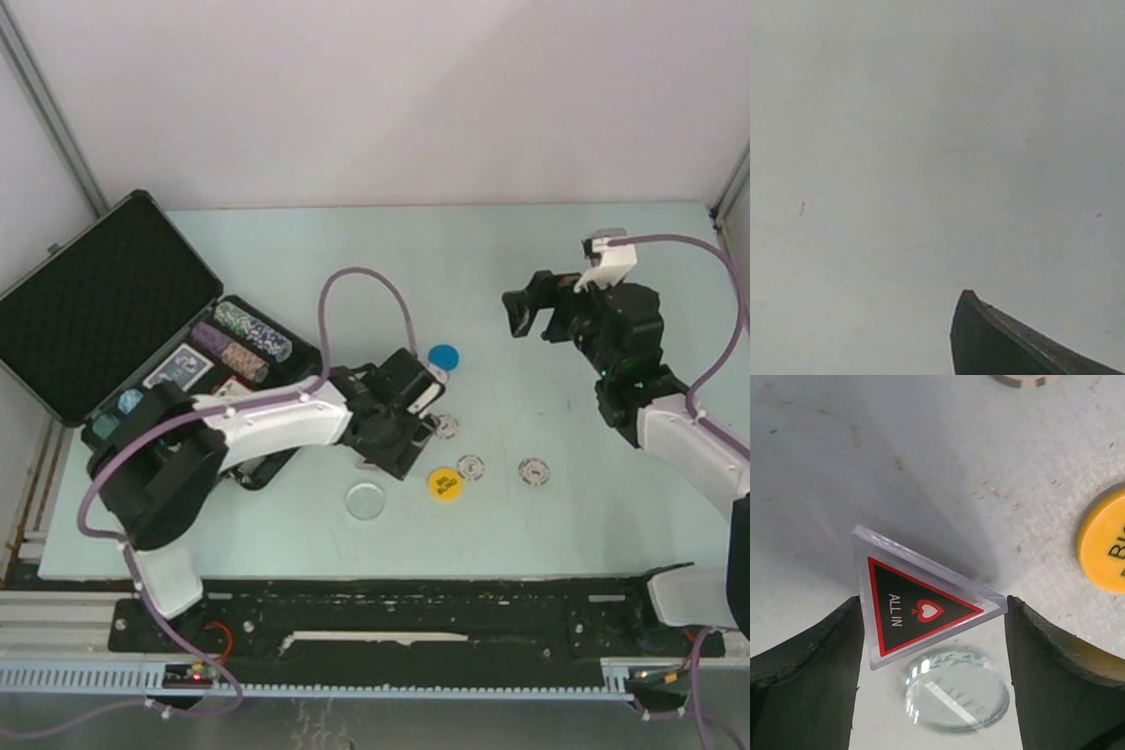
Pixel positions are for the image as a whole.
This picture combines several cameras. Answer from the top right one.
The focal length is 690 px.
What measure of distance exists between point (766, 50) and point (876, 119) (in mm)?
97

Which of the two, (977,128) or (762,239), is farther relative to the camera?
(977,128)

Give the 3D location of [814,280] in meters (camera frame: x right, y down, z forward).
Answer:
(-0.065, 0.049, 0.359)

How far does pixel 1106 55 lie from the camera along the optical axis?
427 millimetres

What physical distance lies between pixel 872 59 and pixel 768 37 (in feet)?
0.248

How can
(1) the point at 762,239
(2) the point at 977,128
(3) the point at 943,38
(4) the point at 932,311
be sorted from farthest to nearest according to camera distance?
(3) the point at 943,38, (2) the point at 977,128, (1) the point at 762,239, (4) the point at 932,311

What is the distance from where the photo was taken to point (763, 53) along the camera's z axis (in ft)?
1.466

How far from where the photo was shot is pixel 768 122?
416 mm

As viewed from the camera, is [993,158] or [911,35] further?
[911,35]

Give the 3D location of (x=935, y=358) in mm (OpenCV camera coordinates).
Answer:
(-2, 82, 335)

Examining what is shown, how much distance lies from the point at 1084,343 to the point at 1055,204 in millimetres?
74

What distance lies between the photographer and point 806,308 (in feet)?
1.148

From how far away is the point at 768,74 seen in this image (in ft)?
1.432

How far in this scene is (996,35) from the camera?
17.31 inches

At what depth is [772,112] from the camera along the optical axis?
16.54 inches

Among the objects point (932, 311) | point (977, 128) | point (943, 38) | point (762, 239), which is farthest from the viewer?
point (943, 38)

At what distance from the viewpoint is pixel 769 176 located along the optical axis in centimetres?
39.5

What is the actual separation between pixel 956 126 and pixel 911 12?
0.096 meters

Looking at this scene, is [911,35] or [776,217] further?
[911,35]

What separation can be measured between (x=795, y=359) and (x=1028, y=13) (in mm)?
251

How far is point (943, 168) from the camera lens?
15.42 inches

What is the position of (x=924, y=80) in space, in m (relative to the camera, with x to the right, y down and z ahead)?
(-0.010, -0.063, 0.425)

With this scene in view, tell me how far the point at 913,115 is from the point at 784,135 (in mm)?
77
